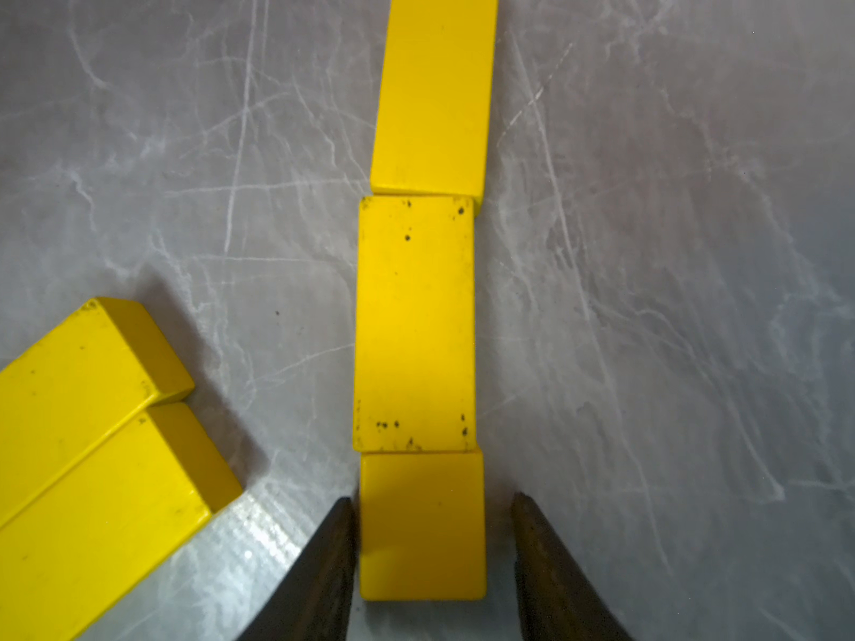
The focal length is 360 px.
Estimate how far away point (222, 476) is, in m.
0.097
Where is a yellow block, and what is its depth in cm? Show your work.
Pixel: (107, 524)
Endpoints: (48, 489), (132, 587)
Size in the image = sqrt((132 - 48)**2 + (587 - 489)**2) = 129 px
Actual size ~ 3.1 cm
Depth = focal length * actual size / size in the image = 360 * 3.1 / 129 = 8.7 cm
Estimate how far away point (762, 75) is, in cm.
11.5
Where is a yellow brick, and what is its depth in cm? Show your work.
Pixel: (438, 59)
Endpoints: (380, 92), (490, 102)
Size in the image = sqrt((490 - 380)**2 + (102 - 92)**2) = 110 px
Actual size ~ 3.1 cm
Depth = focal length * actual size / size in the image = 360 * 3.1 / 110 = 10.1 cm
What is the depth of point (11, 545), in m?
0.086
